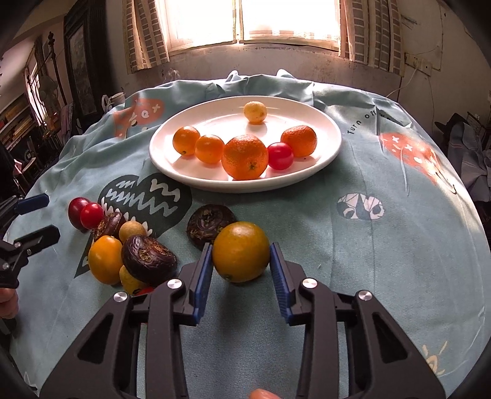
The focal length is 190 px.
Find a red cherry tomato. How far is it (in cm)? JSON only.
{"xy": [280, 156], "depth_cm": 18.5}
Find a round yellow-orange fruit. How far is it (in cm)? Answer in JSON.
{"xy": [241, 252], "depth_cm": 10.6}
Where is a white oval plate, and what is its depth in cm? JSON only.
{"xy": [215, 118], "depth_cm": 30.9}
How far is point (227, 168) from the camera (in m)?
0.176
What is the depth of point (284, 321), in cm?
10.1
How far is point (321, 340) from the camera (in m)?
0.045
